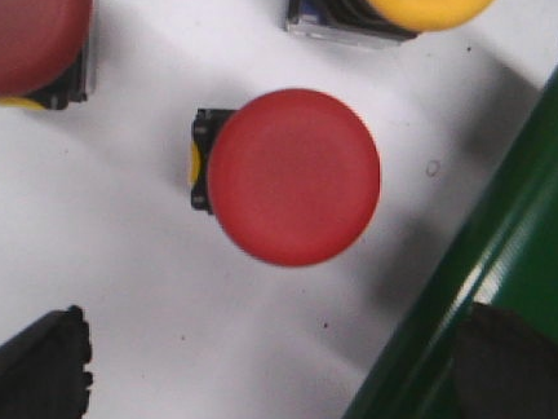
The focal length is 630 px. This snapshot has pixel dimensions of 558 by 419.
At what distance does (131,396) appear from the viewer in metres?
0.212

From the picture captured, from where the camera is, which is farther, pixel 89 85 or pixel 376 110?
pixel 376 110

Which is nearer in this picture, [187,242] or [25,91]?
[25,91]

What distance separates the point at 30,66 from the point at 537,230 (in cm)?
12.0

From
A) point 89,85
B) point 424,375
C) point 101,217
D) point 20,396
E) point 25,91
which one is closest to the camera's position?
point 20,396

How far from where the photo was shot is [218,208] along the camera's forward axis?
0.446ft

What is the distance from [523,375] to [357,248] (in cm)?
12.8

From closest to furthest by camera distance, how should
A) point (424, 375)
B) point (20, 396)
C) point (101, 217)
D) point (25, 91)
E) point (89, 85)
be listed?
point (20, 396), point (25, 91), point (424, 375), point (89, 85), point (101, 217)

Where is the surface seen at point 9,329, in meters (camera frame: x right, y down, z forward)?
(-0.085, 0.038, 0.202)

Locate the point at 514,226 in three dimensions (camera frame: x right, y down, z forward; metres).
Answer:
(0.057, 0.004, 0.155)

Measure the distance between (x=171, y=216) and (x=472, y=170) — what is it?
10.7 centimetres

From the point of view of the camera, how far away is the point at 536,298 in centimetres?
15.6

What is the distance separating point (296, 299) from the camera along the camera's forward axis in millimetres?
219

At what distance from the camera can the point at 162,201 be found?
206 mm

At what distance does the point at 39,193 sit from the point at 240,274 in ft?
0.228

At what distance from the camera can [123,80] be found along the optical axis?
0.199 meters

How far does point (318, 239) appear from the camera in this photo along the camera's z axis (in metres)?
0.138

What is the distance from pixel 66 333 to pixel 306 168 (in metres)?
0.059

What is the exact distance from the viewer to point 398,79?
0.710 ft

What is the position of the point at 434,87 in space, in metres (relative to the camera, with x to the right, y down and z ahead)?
(0.054, -0.042, 0.219)

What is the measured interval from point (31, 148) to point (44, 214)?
2.1 cm

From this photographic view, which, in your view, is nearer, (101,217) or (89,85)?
(89,85)

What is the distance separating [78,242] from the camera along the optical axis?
0.664 feet
